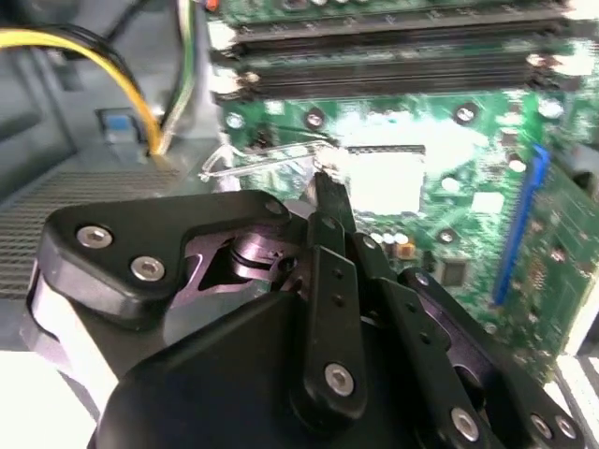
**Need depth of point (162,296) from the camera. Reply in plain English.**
Seen from the camera, point (162,296) lies at a depth of 69 millimeters.

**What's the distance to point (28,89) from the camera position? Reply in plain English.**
The distance from the camera to point (28,89) is 204 millimeters.

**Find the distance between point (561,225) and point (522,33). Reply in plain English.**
A straight line from point (561,225) to point (522,33) would be 86 millimeters long.

